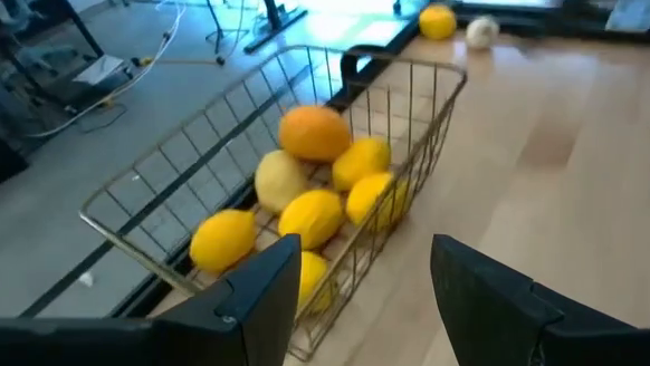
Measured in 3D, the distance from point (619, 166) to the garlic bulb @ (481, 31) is 30.0cm.
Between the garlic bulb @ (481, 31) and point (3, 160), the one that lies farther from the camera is point (3, 160).
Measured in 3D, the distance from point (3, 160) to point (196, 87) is 120.7cm.
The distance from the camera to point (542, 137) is 41.4cm.
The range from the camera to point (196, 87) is 257.3cm.
